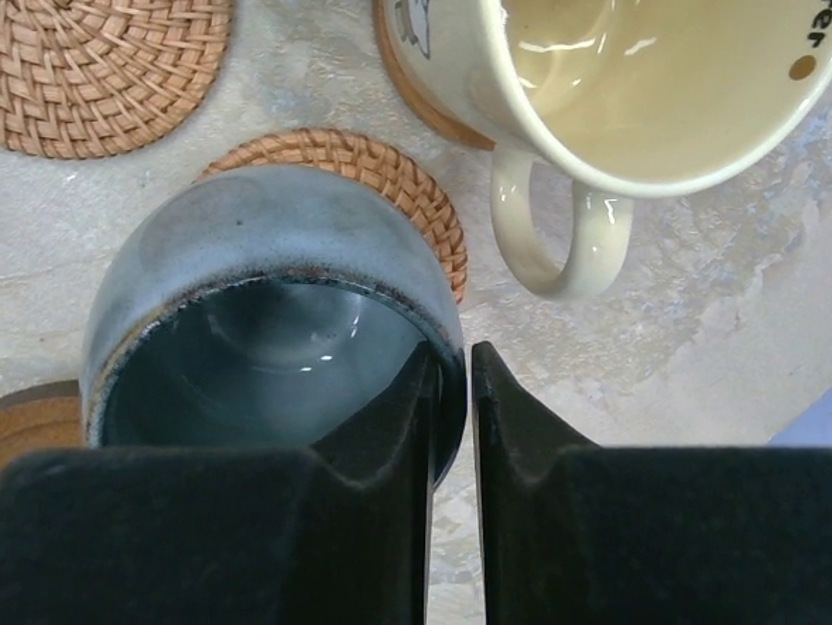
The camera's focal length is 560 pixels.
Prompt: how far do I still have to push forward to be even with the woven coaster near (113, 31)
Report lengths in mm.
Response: 72

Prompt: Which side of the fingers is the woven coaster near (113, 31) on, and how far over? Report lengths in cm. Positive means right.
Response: -9.6

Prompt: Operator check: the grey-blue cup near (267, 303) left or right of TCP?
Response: left

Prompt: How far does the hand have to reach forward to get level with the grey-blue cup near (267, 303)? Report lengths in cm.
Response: 3.2

